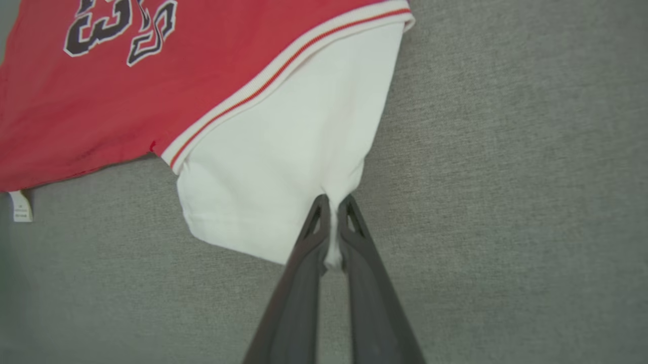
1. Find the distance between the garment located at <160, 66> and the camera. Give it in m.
0.171 metres
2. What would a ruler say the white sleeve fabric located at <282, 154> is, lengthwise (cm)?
13.6 centimetres
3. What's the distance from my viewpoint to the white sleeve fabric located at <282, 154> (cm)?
12.9 centimetres
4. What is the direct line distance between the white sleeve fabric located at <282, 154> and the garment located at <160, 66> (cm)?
12.2 centimetres
